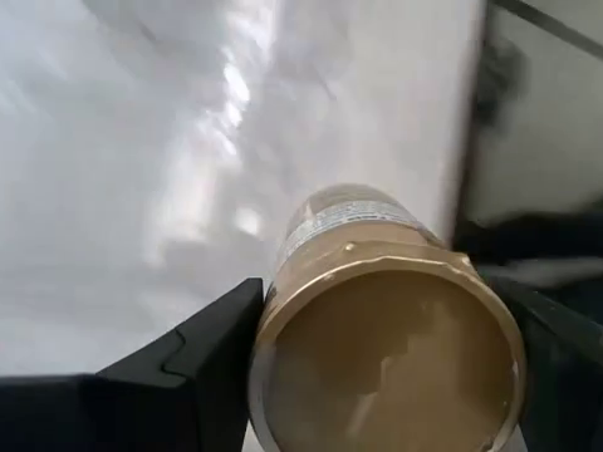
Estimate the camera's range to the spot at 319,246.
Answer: 10.1 cm
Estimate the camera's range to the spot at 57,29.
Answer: 32.3 cm
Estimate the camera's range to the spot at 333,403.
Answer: 9.0 cm
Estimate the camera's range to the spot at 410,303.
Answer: 8.6 cm
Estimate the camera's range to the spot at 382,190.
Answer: 38.8 cm
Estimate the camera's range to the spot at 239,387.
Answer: 8.4 cm
